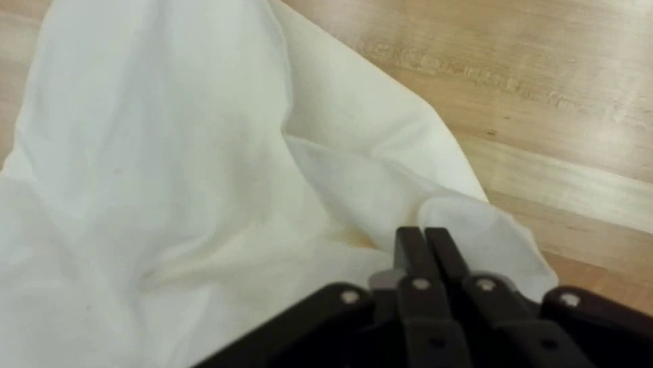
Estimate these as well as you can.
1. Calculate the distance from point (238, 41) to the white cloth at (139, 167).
~0.091m
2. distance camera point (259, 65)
~0.270m
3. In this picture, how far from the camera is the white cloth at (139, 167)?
~0.287m
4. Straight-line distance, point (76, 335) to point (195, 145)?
~0.133m
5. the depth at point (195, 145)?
~0.282m
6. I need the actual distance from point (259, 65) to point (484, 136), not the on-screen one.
~0.129m
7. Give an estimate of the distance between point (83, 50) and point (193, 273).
~0.138m
